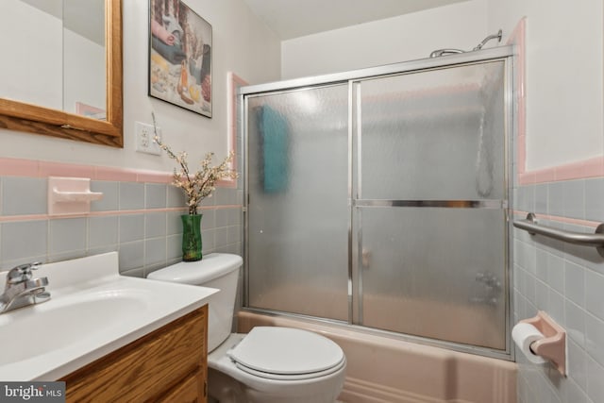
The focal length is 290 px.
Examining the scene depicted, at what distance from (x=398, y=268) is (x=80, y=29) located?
165cm

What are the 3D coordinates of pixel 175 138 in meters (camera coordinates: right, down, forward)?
(-0.60, -0.30, 1.35)

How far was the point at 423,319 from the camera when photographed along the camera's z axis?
1.46 m

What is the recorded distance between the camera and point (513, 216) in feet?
4.22

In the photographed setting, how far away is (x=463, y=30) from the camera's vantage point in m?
1.89

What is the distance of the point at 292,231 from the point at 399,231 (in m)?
0.62

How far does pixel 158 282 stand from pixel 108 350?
0.42 metres

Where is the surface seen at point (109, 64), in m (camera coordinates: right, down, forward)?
(-0.71, -0.50, 1.05)

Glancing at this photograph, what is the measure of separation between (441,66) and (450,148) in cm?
41

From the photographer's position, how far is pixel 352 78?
5.17 feet

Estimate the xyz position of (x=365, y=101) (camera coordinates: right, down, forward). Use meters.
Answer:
(0.35, -0.54, 1.56)

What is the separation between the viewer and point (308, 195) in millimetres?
1697

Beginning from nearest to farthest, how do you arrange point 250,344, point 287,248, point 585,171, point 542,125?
point 585,171, point 542,125, point 250,344, point 287,248

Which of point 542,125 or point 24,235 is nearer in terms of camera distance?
point 24,235

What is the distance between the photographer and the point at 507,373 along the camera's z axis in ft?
4.22

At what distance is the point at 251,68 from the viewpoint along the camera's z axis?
1.97 metres

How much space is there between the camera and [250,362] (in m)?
1.12

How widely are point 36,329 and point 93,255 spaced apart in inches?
12.1

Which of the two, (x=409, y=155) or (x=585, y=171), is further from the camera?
(x=409, y=155)

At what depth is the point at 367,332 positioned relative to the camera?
155 centimetres

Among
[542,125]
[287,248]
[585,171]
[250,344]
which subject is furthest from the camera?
[287,248]

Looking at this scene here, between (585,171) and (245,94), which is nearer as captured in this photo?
(585,171)

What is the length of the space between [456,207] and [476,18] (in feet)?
4.44
